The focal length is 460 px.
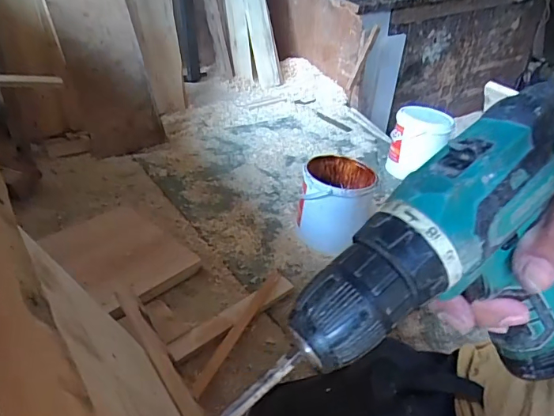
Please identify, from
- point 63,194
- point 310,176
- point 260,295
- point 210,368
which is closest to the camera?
point 210,368

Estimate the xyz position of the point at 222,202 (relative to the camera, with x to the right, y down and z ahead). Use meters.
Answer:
(-0.154, -0.014, 1.299)

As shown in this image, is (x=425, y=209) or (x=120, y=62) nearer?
(x=425, y=209)

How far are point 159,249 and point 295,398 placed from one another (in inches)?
22.55

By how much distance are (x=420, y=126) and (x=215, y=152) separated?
2.218 feet

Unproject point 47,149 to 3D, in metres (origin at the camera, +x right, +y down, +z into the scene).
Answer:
(-0.734, -0.189, 1.476)

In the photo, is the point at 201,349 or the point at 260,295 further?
the point at 260,295

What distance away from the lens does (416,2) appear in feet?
6.106

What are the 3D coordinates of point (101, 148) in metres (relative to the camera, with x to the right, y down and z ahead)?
(-0.573, -0.195, 1.504)

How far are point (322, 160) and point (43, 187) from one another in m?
0.770

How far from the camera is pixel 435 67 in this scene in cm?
226.3

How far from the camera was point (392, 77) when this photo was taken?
2.099m

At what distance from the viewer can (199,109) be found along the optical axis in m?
1.888

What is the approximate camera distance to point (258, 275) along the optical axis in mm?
1048

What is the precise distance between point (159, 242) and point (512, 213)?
0.977 metres

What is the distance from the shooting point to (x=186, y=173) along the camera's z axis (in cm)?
141.3

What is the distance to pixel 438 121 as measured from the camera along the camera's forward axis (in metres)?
1.426

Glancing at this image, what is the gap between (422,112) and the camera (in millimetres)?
1459

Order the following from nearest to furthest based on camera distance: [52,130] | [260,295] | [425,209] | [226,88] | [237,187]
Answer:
1. [425,209]
2. [260,295]
3. [237,187]
4. [52,130]
5. [226,88]

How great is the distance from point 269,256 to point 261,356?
0.297 meters

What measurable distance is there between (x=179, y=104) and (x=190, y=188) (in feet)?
3.423

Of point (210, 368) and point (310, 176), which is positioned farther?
point (310, 176)

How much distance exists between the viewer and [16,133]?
1533mm
